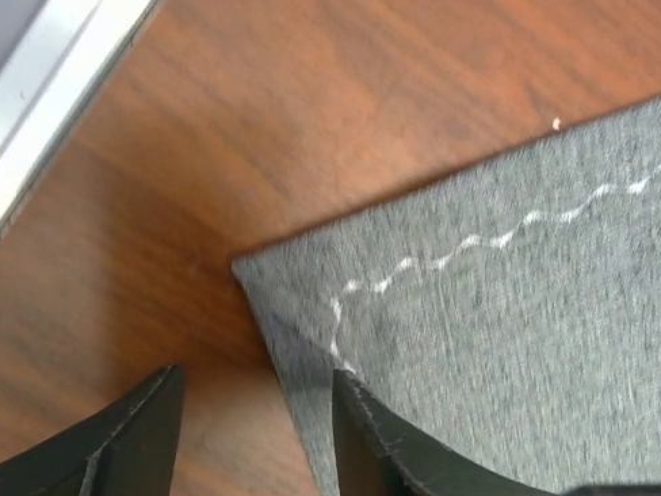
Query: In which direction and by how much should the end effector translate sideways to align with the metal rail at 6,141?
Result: left: 2.4 inches
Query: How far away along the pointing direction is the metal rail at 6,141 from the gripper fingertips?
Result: 1.3 inches
